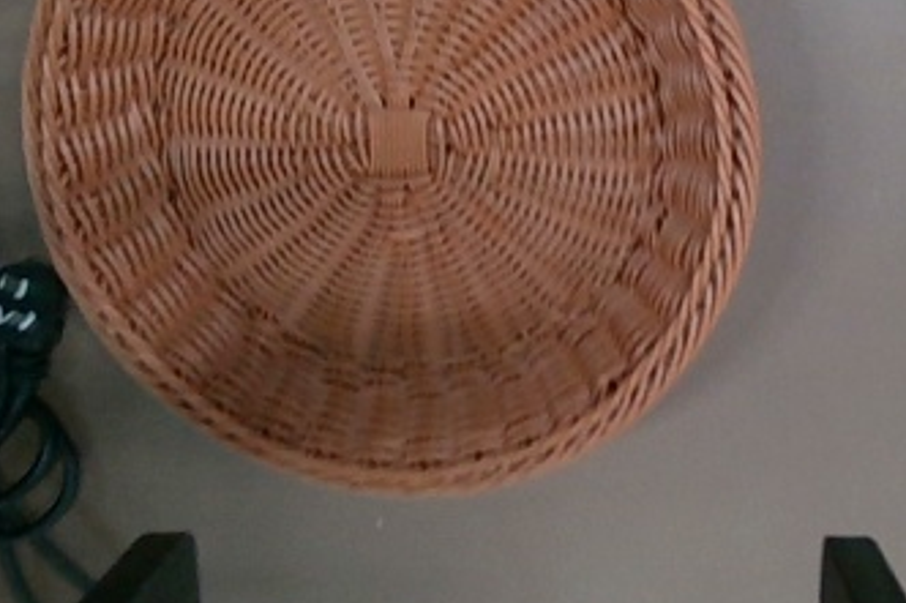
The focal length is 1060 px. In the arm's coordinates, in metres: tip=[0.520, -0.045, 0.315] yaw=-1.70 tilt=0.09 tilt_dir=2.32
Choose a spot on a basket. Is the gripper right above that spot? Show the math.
Basket: at (391, 118)
Spot straight below the gripper: (603, 172)
Error right in the picture ~ -0.091 m
Error up in the picture ~ 0.023 m
Picture right, in the arm's axes = (cos(yaw), sin(yaw)) = (cos(-1.70), sin(-1.70)) = (-0.129, -0.992)
Picture up, in the arm's axes = (-sin(yaw), cos(yaw)) = (0.992, -0.129)
Move = error right * picture right + error up * picture up = -0.091 * (-0.129, -0.992) + 0.023 * (0.992, -0.129) = (0.035, 0.087) m
New position = tip + move = (0.520, -0.045) + (0.035, 0.087) = (0.555, 0.042) m
Length of the move = sqrt(0.035**2 + 0.087**2) = 0.094 m
Lined up (within 0.02 m)? 0.094 >= 0.02, so no
